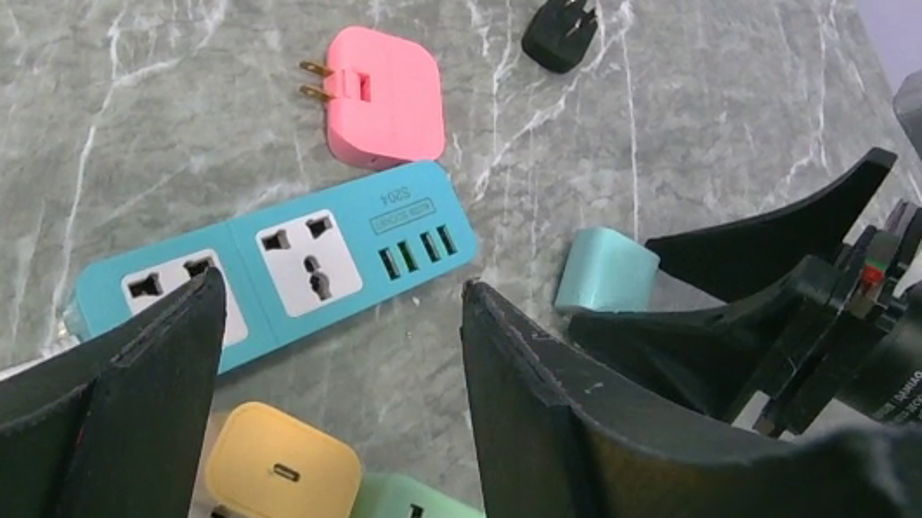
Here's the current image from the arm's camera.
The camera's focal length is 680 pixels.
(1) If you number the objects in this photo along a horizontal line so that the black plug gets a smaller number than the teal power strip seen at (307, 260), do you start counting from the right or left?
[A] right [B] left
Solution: A
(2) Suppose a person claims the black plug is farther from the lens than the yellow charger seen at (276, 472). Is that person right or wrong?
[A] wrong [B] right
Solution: B
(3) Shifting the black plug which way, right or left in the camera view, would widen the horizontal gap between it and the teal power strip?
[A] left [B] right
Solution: B
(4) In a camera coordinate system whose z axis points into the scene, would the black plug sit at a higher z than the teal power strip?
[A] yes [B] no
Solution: A
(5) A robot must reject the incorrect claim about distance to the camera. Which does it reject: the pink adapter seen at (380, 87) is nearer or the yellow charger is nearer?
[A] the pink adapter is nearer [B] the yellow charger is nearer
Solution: A
